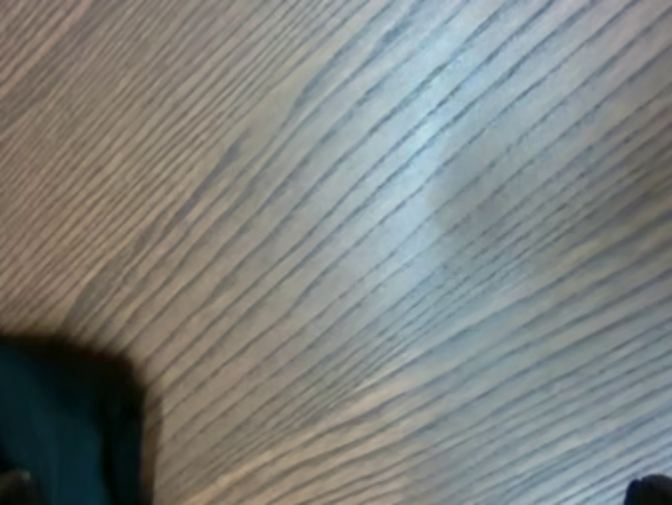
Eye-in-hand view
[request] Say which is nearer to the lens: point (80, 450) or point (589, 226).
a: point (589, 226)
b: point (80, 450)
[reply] a
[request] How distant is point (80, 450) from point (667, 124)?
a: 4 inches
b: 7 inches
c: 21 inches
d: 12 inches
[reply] d
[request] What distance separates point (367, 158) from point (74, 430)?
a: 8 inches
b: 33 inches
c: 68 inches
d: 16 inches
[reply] a
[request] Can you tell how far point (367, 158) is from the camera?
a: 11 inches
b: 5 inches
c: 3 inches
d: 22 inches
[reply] a
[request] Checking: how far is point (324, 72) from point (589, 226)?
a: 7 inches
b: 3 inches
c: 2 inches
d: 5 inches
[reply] d
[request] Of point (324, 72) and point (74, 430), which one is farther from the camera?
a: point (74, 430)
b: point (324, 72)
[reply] a
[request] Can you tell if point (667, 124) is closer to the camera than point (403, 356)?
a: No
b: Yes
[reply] b
